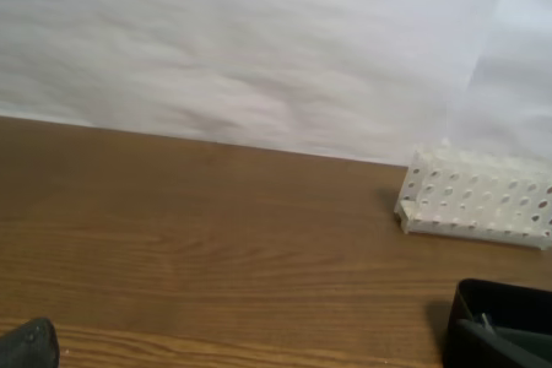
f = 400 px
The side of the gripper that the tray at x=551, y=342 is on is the right.
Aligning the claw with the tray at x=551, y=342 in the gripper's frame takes 9.9 in right and 7.5 in down.
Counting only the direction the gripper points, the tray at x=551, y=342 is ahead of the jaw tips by 7.7 in.
